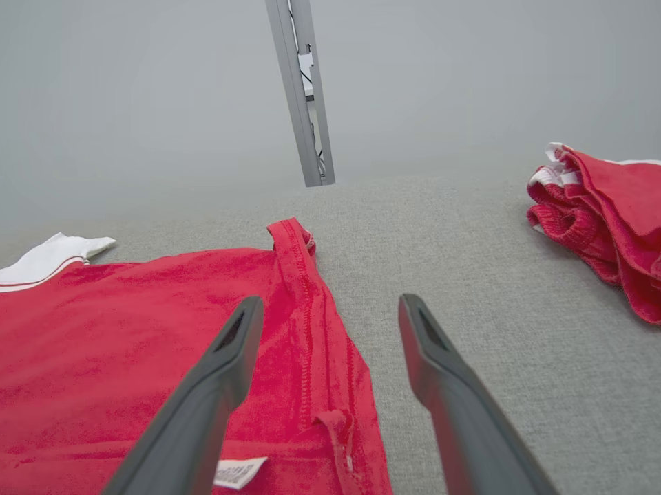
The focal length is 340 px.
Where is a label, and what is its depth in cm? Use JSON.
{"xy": [239, 473], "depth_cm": 14.2}
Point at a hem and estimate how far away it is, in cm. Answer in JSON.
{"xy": [306, 309], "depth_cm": 22.4}
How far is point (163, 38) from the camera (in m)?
0.620
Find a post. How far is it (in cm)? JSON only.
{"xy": [299, 89], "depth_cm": 66.6}
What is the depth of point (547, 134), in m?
0.683
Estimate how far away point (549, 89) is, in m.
0.636
